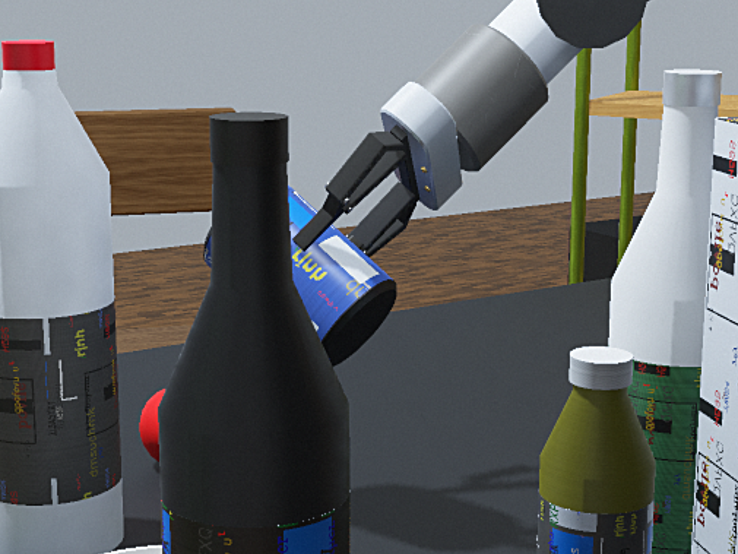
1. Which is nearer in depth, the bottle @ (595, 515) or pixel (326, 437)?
pixel (326, 437)
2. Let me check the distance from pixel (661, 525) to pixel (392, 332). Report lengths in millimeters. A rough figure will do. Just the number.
649
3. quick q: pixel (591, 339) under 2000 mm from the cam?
Yes.
